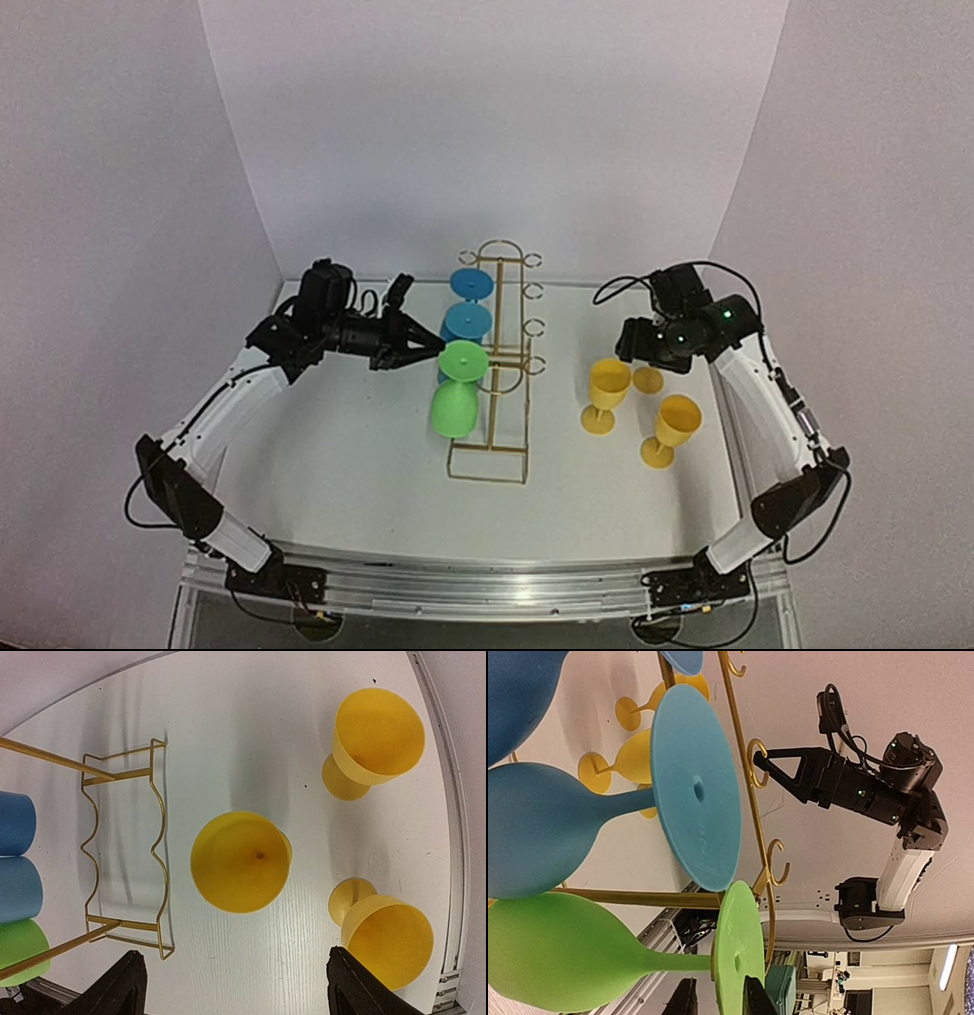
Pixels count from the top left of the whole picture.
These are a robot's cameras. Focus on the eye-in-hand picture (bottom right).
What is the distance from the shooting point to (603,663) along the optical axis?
1.589 ft

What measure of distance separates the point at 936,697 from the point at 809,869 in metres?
0.55

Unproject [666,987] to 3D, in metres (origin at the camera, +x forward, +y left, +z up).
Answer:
(0.575, 0.136, -0.330)

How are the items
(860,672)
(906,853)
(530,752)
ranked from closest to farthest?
(530,752)
(906,853)
(860,672)

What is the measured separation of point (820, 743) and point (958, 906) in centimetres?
60.5

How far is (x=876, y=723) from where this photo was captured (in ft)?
1.94

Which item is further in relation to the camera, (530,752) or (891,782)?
(530,752)

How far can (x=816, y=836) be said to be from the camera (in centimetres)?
74.8

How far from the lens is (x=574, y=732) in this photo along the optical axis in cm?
42.7

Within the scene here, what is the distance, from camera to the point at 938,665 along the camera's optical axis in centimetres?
48.5

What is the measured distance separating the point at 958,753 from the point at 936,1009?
17.517 feet

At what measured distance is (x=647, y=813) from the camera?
590 millimetres

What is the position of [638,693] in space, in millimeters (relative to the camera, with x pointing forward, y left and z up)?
(582, 199, 305)

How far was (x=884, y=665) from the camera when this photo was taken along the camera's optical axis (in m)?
0.53

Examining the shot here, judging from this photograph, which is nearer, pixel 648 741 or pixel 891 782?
pixel 891 782

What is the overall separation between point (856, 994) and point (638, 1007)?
5777 millimetres

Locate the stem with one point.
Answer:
(673,963)

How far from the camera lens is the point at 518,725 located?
11.4cm
